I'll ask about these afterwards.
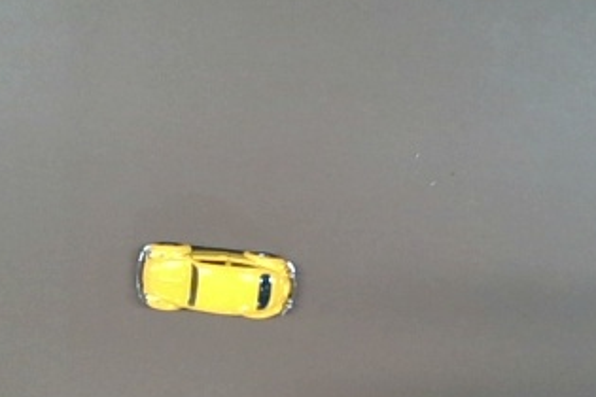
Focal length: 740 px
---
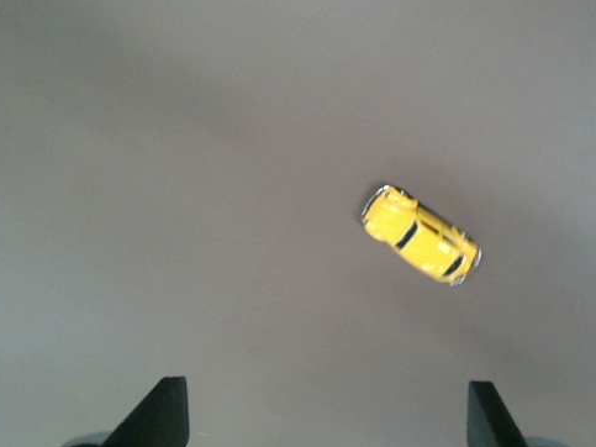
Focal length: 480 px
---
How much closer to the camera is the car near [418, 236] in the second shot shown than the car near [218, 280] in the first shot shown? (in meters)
0.099 m
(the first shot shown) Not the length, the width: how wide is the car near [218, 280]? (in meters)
0.045 m
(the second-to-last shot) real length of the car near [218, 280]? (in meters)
0.111 m
